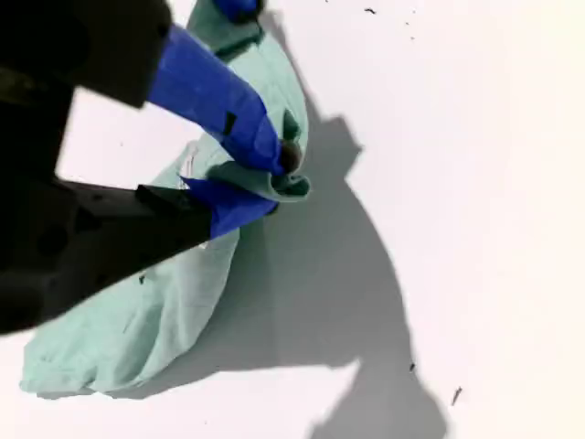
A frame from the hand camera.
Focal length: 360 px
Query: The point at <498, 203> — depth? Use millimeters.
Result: It's about 143 millimeters away.
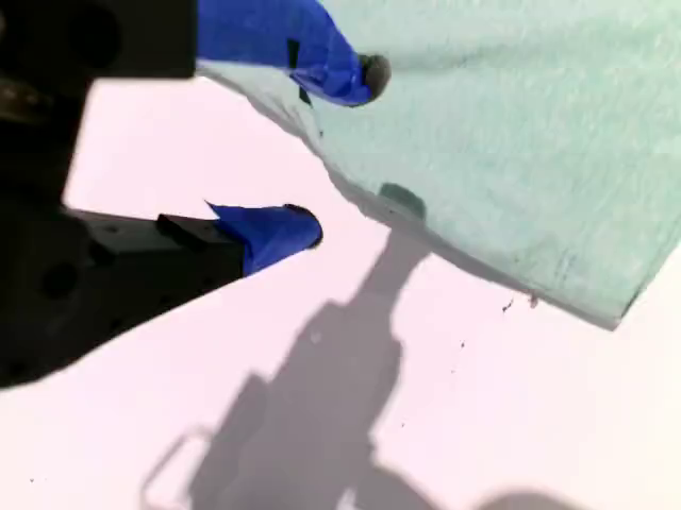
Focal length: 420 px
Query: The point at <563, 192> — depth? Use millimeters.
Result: It's about 108 millimeters away.
